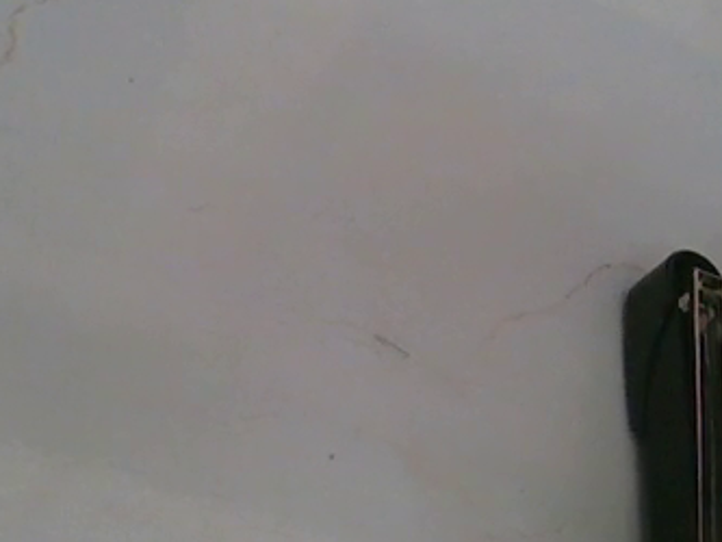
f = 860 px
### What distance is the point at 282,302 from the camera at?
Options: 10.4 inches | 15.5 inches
10.4 inches

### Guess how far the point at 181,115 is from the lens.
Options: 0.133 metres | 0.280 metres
0.280 metres

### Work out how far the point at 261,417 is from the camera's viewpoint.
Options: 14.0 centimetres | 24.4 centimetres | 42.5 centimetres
24.4 centimetres

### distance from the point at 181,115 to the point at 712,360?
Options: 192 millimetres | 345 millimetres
192 millimetres

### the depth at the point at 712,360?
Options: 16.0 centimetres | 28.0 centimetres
28.0 centimetres

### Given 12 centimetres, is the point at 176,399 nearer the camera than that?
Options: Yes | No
No

